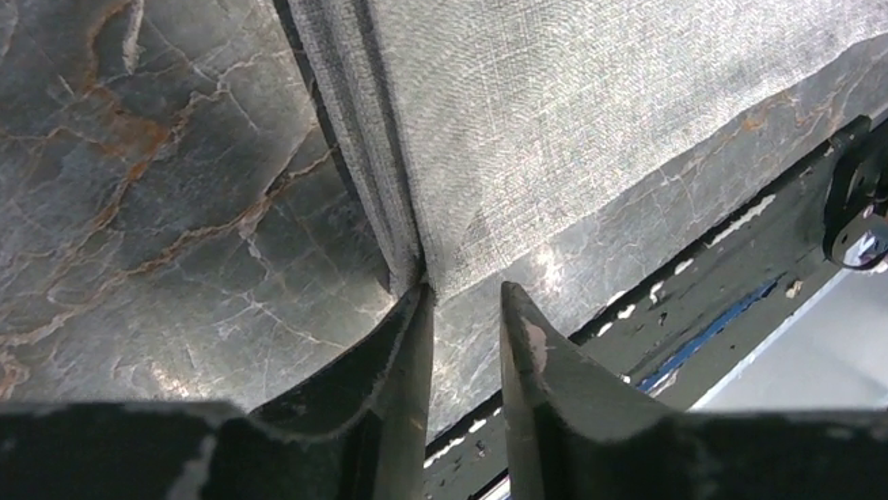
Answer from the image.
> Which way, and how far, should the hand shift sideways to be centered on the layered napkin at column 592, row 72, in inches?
1.4 in right
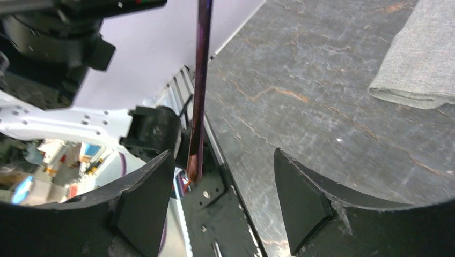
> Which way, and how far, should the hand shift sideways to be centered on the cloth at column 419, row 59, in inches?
8.2 in right
